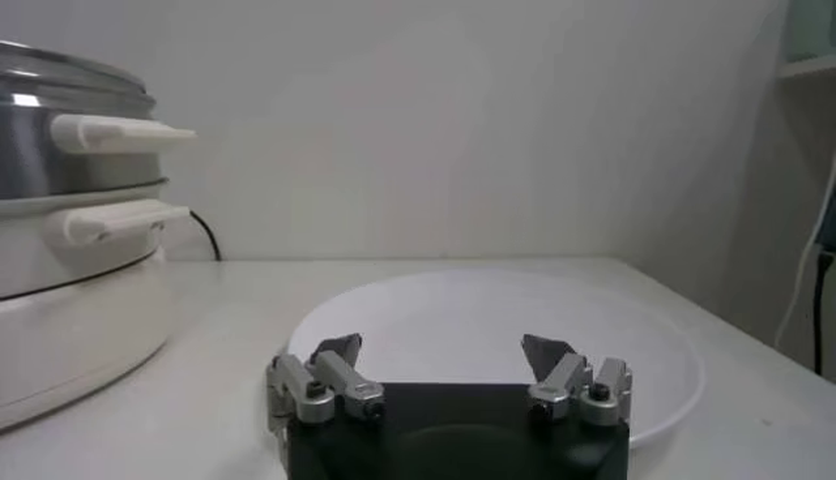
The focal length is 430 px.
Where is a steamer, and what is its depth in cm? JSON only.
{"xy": [65, 300], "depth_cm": 28.4}
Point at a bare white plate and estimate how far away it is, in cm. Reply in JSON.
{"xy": [497, 326], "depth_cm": 42.8}
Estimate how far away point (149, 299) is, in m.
0.356
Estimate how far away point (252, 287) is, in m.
0.555
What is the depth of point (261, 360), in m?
0.369
